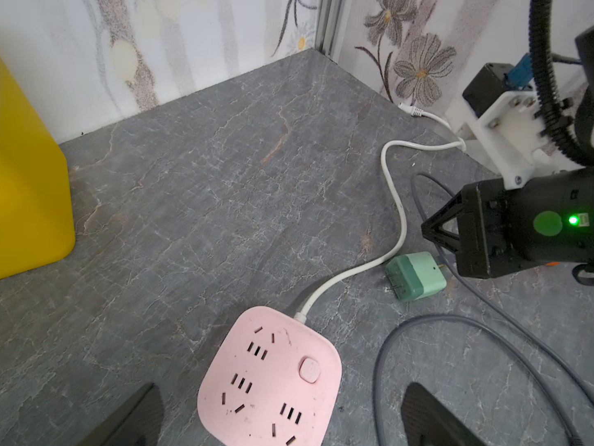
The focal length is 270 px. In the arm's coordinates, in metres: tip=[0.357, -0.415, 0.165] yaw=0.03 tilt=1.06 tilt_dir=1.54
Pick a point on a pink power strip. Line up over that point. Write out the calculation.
Pink power strip: pixel (268, 392)
Where the gripper would land: (259, 418)
Offset right in the image ≈ 0.006 m
Offset up in the image ≈ 0.016 m
Image right, in the arm's axes = (cos(yaw), sin(yaw)) = (cos(0.03), sin(0.03)) = (1.000, 0.030)
Image up, in the arm's axes = (-sin(yaw), cos(yaw)) = (-0.030, 1.000)
Move = offset right * image right + offset up * image up = 0.006 * (1.000, 0.030) + 0.016 * (-0.030, 1.000) = (0.006, 0.016) m
New position = tip + move = (0.357, -0.415) + (0.006, 0.016) = (0.363, -0.399) m
Distance to move = sqrt(0.006^2 + 0.016^2) = 0.017 m
Already lined up (within 0.02 m)? 0.017 < 0.02, so yes
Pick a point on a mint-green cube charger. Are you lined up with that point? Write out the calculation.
Mint-green cube charger: pixel (415, 276)
Where the gripper would land: (259, 418)
Offset right in the image ≈ 0.147 m
Offset up in the image ≈ 0.112 m
Image right, in the arm's axes = (cos(yaw), sin(yaw)) = (cos(0.03), sin(0.03)) = (1.000, 0.030)
Image up, in the arm's axes = (-sin(yaw), cos(yaw)) = (-0.030, 1.000)
Move = offset right * image right + offset up * image up = 0.147 * (1.000, 0.030) + 0.112 * (-0.030, 1.000) = (0.144, 0.116) m
New position = tip + move = (0.357, -0.415) + (0.144, 0.116) = (0.501, -0.299) m
Distance to move = sqrt(0.144^2 + 0.116^2) = 0.185 m
Lined up (within 0.02 m)? 0.185 >= 0.02, so no
